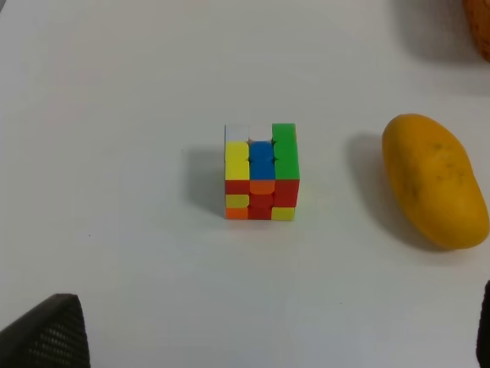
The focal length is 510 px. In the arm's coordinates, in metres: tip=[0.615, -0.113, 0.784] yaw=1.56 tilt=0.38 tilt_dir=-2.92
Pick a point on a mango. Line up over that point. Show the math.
Mango: at (436, 189)
Where the gripper would land: (286, 251)
Error right in the picture ~ 0.075 m
Error up in the picture ~ 0.034 m
Picture right, in the arm's axes = (cos(yaw), sin(yaw)) = (cos(1.56), sin(1.56)) = (0.011, 1.000)
Picture up, in the arm's axes = (-sin(yaw), cos(yaw)) = (-1.000, 0.011)
Move = error right * picture right + error up * picture up = 0.075 * (0.011, 1.000) + 0.034 * (-1.000, 0.011) = (-0.033, 0.075) m
Target = tip + move = (0.615, -0.113) + (-0.033, 0.075) = (0.582, -0.038) m
Distance to move = sqrt((-0.033)**2 + 0.075**2) = 0.082 m
Lined up before the move (within 0.02 m)? 0.082 >= 0.02, so no
